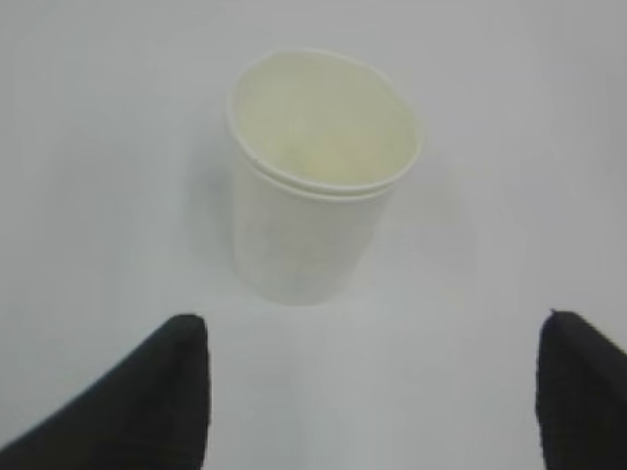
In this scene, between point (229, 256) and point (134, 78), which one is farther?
point (134, 78)

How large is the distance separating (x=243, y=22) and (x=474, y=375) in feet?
0.82

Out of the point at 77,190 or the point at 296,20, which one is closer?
the point at 77,190

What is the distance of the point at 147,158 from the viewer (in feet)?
1.11

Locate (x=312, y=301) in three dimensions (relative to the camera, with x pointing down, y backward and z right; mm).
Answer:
(28, -296, 0)

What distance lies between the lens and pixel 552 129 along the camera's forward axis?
0.40 meters

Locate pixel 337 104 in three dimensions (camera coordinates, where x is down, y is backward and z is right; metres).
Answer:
(-0.054, -0.284, 0.010)

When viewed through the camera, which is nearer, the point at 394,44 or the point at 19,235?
the point at 19,235

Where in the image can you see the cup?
(317,175)

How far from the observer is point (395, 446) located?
0.27m

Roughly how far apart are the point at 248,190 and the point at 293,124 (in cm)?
5.5

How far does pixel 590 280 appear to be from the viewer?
13.05 inches

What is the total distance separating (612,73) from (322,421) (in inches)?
12.49

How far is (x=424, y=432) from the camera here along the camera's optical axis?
0.27 metres

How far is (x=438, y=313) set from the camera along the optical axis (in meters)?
0.31

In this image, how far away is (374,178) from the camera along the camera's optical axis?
0.912ft

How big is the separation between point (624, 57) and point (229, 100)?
33.7cm

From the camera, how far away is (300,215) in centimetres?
24.0
